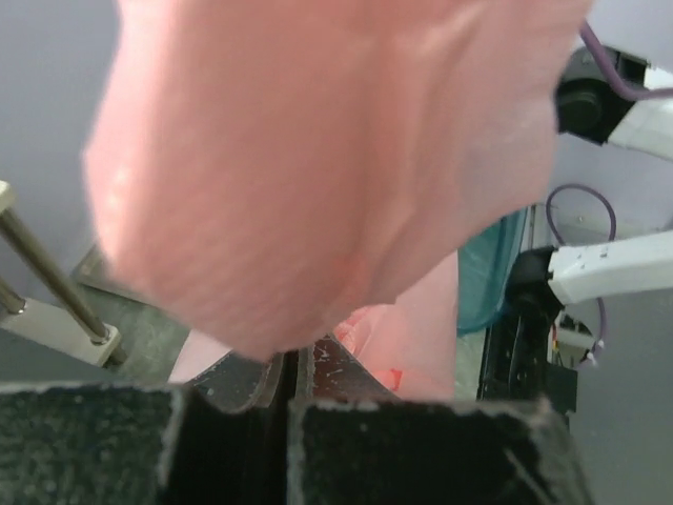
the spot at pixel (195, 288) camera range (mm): 68
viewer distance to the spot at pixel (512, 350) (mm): 684
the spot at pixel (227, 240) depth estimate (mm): 67
